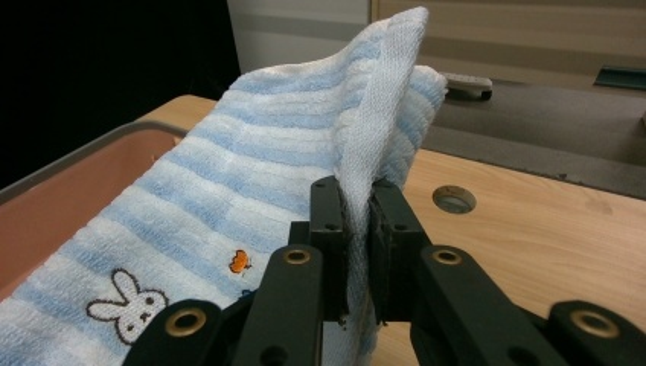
<question>is the spot at pixel (x=485, y=185) nearer to camera compared to the towel near (x=259, y=176)
Write 1 for yes and 0 for no.</question>
<answer>0</answer>
<question>Is distance camera to the bin near (x=69, y=206) smaller than 60 cm? Write 1 for yes and 0 for no.</question>
<answer>1</answer>
<question>Is it the case that the spot at pixel (x=521, y=72) is closer to the camera than the spot at pixel (x=553, y=107)? Write 1 for yes and 0 for no.</question>
<answer>1</answer>
<question>Where along the depth axis is the spot at pixel (x=447, y=70), counting from the camera in cm?</question>
<answer>about 130.1 cm</answer>
